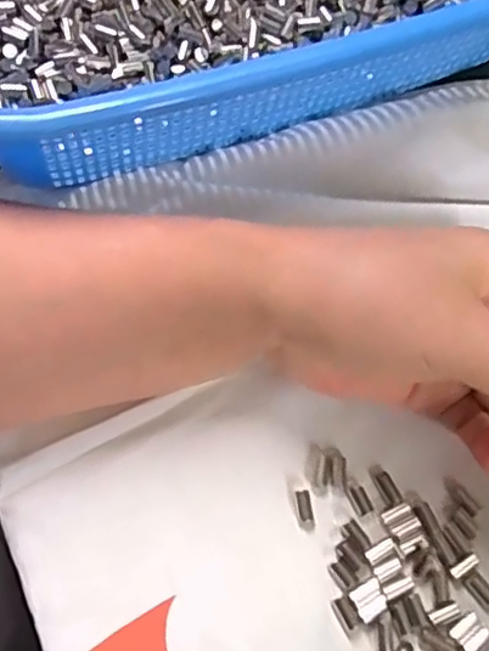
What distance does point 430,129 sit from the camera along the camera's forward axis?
28.5 cm

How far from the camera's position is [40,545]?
0.258 meters

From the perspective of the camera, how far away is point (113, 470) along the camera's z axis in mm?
265

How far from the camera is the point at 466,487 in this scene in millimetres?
275

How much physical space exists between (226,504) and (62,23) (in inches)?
8.31

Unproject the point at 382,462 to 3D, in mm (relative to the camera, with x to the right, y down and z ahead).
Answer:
(51, 50, 275)

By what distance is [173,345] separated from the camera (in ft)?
0.785

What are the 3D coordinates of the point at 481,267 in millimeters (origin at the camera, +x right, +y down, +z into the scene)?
(74, -18, 230)

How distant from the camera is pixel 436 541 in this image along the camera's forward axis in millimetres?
264

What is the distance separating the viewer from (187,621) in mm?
255

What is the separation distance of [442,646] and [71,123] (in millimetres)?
211

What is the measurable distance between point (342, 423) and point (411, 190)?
0.098m

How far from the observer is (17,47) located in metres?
0.301

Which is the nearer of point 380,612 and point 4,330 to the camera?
point 4,330

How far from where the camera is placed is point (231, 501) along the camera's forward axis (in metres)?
0.264

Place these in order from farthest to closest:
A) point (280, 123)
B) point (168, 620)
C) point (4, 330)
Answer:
point (280, 123)
point (168, 620)
point (4, 330)

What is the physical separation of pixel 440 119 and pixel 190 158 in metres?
0.102

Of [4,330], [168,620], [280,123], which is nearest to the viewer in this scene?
[4,330]

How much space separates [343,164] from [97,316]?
0.119 meters

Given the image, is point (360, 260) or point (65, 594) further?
point (65, 594)

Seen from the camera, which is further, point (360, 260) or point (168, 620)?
point (168, 620)

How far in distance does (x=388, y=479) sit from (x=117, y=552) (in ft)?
0.327

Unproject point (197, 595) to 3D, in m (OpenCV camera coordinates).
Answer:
(-0.016, 0.092, 0.257)
